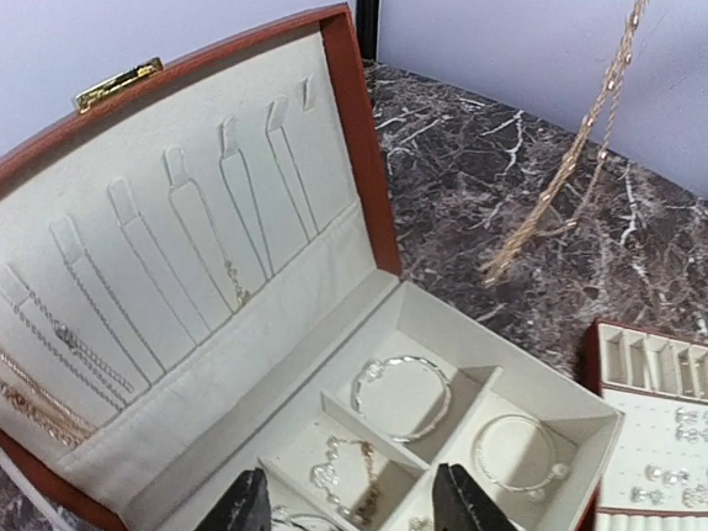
What's the range from the camera to the spot at pixel (430,104)?
A) 258 mm B) 1195 mm C) 556 mm D) 120 mm
C
Can you tell if the spot at pixel (303,430) is more than 170 mm away from the camera?
A) Yes B) No
A
Which is nearer to us in this shot, the spot at pixel (70,446) or the spot at pixel (309,182)?
A) the spot at pixel (309,182) B) the spot at pixel (70,446)
B
Please determine how far apart the spot at pixel (425,433) and the spot at pixel (309,182) are.
A) 330 mm B) 176 mm
B
